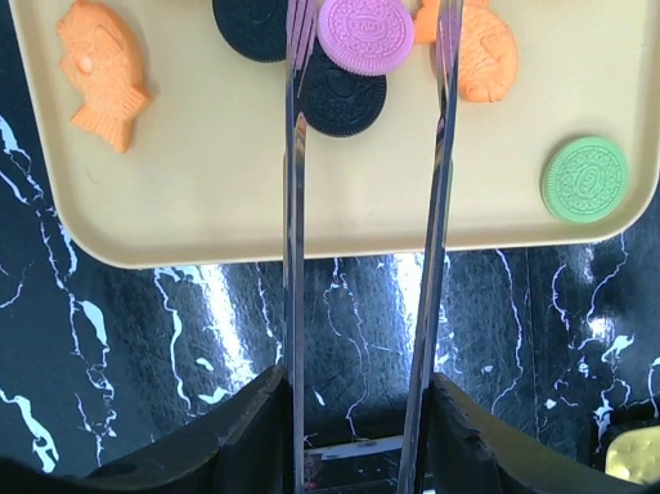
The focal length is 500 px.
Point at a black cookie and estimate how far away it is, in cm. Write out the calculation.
Position in the image: (344, 100)
Opposite edges: (304, 78), (376, 118)
Span in the image = sqrt((376 - 304)**2 + (118 - 78)**2) = 82 px
Real span ~ 3.9 cm
Depth = focal length * real span / span in the image = 500 * 3.9 / 82 = 23.8 cm
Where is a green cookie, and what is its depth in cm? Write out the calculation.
Position in the image: (584, 179)
Opposite edges: (552, 213), (618, 147)
Span in the image = sqrt((618 - 552)**2 + (213 - 147)**2) = 93 px
Real span ~ 4.7 cm
Depth = focal length * real span / span in the image = 500 * 4.7 / 93 = 25.3 cm
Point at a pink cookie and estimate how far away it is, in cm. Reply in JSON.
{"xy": [366, 34], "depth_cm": 22.3}
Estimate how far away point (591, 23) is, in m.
0.25
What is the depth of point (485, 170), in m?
0.27
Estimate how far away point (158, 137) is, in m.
0.25
